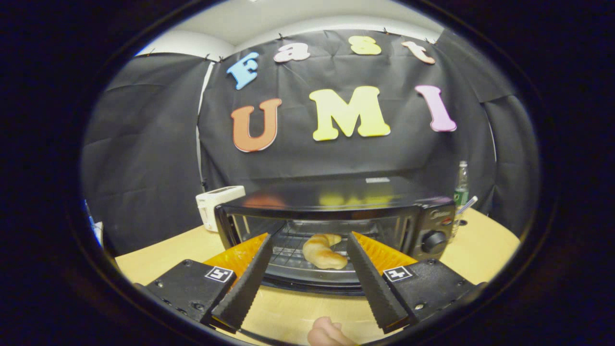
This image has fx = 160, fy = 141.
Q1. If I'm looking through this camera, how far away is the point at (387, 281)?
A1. 6.2 cm

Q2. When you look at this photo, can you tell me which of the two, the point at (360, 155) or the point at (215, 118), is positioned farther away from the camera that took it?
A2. the point at (215, 118)

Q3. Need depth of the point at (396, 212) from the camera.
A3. 14.4 cm

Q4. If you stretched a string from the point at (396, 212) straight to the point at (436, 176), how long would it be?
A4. 63.7 cm

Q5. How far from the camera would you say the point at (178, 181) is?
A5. 67.2 cm

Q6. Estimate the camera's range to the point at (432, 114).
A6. 50.8 cm

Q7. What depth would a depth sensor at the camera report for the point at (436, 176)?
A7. 53.6 cm

